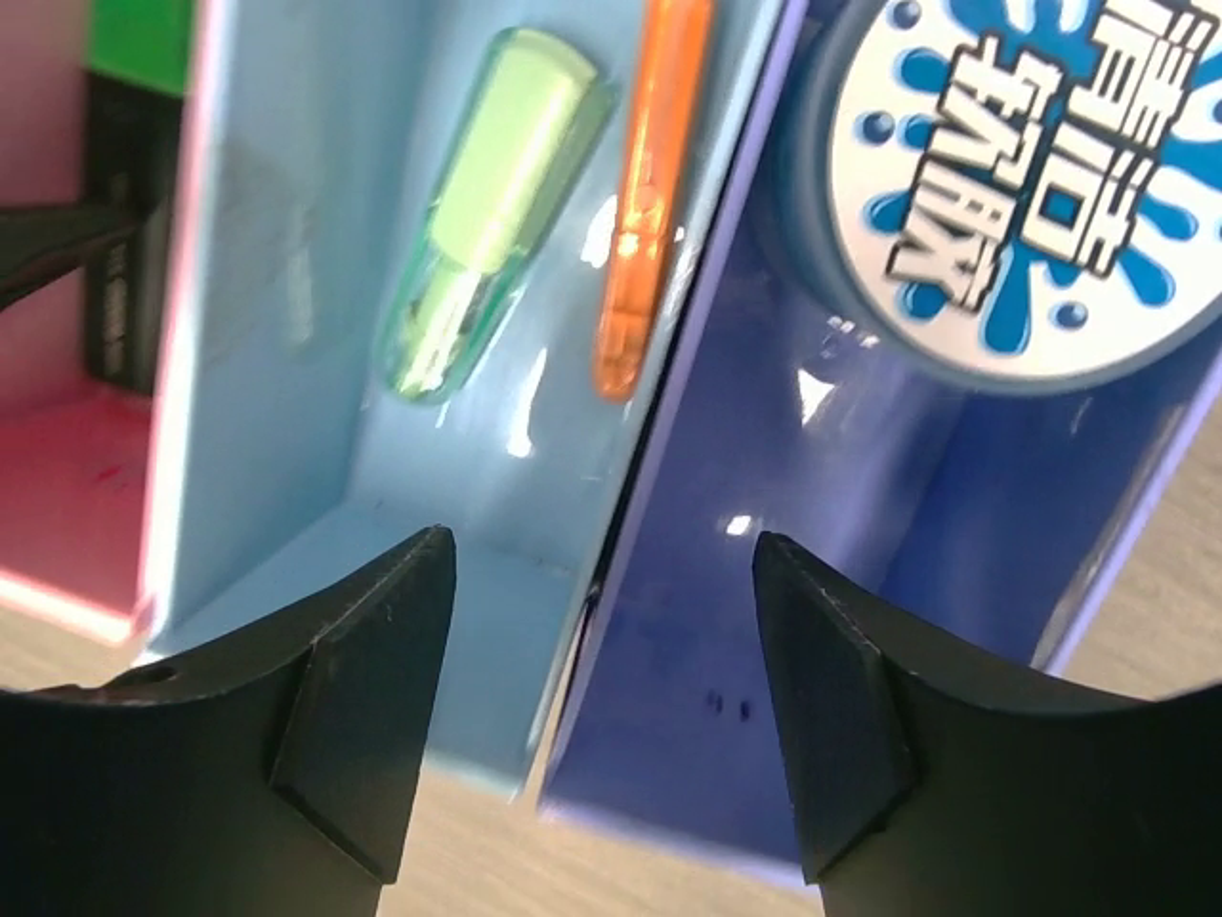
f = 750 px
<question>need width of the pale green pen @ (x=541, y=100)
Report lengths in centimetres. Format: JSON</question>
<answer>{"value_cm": 2.5}</answer>
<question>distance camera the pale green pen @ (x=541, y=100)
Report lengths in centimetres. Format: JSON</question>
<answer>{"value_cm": 15.3}</answer>
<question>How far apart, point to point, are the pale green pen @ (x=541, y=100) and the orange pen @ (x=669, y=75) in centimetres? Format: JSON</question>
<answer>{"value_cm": 3.1}</answer>
